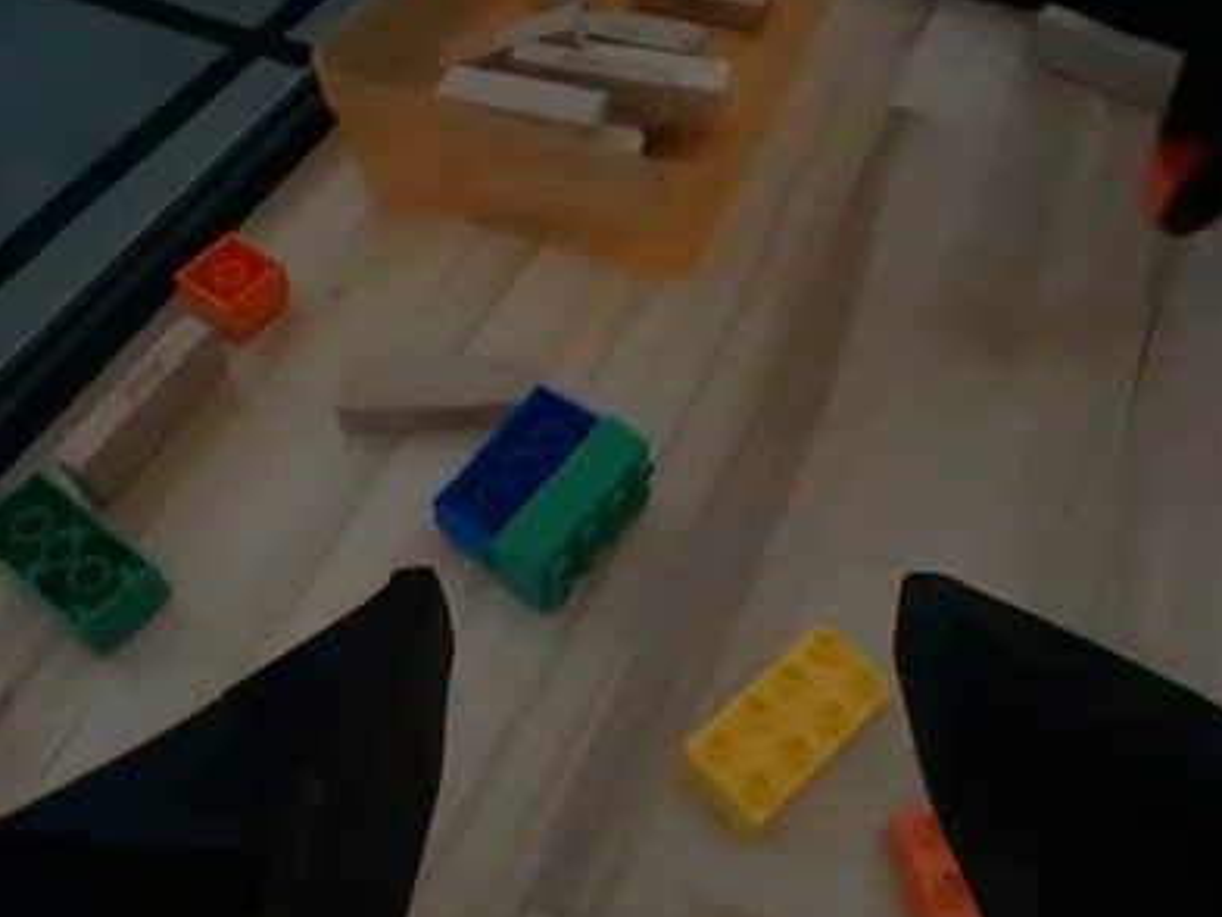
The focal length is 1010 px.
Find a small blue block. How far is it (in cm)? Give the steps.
Position in the image: (550, 422)
Endpoints: (453, 544), (564, 397)
Size in the image = sqrt((564 - 453)**2 + (544 - 397)**2) = 184 px
Real size ~ 6.7 cm
Distance = focal length * real size / size in the image = 1010 * 6.7 / 184 = 36.8 cm
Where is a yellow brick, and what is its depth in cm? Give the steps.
Position in the image: (815, 697)
Endpoints: (710, 797), (861, 657)
Size in the image = sqrt((861 - 710)**2 + (797 - 657)**2) = 206 px
Real size ~ 6.6 cm
Distance = focal length * real size / size in the image = 1010 * 6.6 / 206 = 32.4 cm
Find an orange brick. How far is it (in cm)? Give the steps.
Position in the image: (232, 282)
Endpoints: (194, 261), (274, 314)
Size in the image = sqrt((274 - 194)**2 + (314 - 261)**2) = 96 px
Real size ~ 4.0 cm
Distance = focal length * real size / size in the image = 1010 * 4.0 / 96 = 42.1 cm
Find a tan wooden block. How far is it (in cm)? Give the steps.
Position in the image: (141, 413)
Endpoints: (79, 481), (213, 334)
Size in the image = sqrt((213 - 79)**2 + (481 - 334)**2) = 199 px
Real size ~ 7.5 cm
Distance = focal length * real size / size in the image = 1010 * 7.5 / 199 = 38.1 cm
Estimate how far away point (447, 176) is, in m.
0.45
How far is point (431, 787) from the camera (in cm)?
9.8
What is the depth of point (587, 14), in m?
0.51
